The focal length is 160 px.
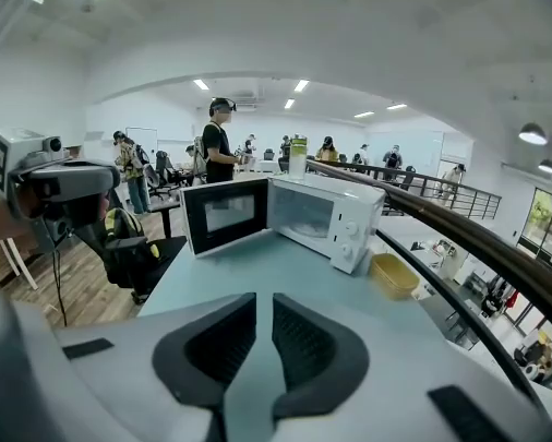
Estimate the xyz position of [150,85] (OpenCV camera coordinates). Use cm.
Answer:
(-174.2, -186.7, 149.5)

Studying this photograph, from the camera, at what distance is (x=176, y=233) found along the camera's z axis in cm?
214.1

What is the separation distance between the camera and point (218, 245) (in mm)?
606

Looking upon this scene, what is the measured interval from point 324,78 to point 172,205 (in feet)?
7.75

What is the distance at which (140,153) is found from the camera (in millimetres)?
2037

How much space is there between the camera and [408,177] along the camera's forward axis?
9.517 ft

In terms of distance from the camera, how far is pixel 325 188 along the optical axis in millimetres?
542

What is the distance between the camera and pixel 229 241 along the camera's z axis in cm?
63.7

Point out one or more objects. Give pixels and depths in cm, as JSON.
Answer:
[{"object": "yellow container", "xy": [396, 275], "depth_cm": 49.4}]

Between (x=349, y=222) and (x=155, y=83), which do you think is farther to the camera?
(x=155, y=83)

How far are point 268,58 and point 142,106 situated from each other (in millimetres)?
3228

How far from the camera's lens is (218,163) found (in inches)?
60.10

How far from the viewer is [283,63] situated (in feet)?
5.14

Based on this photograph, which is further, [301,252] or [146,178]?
[146,178]

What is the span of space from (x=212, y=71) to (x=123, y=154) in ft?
5.96

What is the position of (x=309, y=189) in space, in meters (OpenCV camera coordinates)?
(0.115, -0.108, 0.555)

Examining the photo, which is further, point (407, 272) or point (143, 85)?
point (143, 85)

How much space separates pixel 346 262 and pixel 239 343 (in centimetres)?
49.4
